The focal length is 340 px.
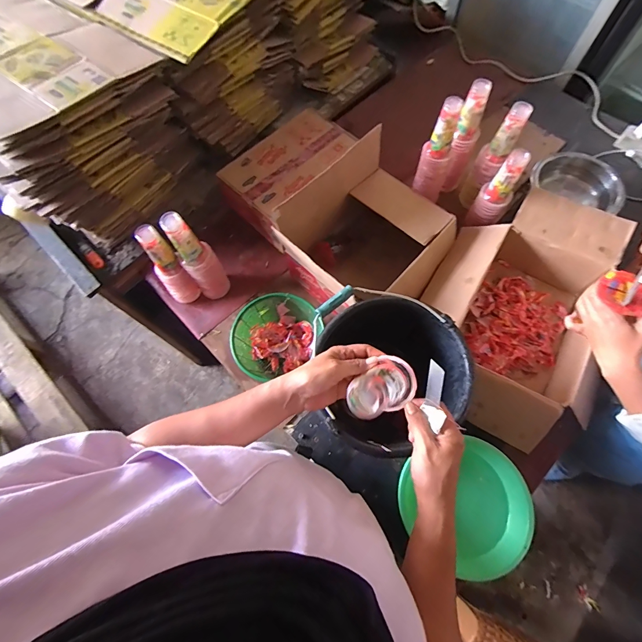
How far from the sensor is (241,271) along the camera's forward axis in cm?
91.1

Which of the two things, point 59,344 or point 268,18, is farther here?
point 59,344

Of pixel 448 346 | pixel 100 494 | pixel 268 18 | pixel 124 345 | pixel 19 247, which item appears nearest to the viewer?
pixel 100 494

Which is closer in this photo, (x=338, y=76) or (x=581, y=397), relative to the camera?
(x=581, y=397)

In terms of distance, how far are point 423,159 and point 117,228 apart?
778 millimetres

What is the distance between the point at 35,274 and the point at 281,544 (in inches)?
78.60

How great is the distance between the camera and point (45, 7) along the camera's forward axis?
84.2 centimetres

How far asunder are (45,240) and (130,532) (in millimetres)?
905

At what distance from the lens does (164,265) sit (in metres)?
0.749

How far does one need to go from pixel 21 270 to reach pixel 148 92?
4.779 feet

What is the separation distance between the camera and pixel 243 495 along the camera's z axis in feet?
0.900

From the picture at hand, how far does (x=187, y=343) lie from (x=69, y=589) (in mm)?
1336

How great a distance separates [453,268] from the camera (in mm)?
797

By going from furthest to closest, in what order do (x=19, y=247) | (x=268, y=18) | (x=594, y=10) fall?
(x=19, y=247) > (x=594, y=10) > (x=268, y=18)

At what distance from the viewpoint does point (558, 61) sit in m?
1.100

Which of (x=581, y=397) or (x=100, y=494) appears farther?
(x=581, y=397)

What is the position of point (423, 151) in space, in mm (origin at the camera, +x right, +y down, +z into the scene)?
(251, -414, 823)

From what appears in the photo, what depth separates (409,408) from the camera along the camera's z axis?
434mm

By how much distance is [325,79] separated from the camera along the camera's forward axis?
1.088 meters

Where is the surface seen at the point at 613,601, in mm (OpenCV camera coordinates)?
(1028, 986, 1186)

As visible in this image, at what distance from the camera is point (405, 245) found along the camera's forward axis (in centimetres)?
78.3

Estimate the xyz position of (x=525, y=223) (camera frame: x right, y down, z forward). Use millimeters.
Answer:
(470, -224, 773)

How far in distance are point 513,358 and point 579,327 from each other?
0.224 m
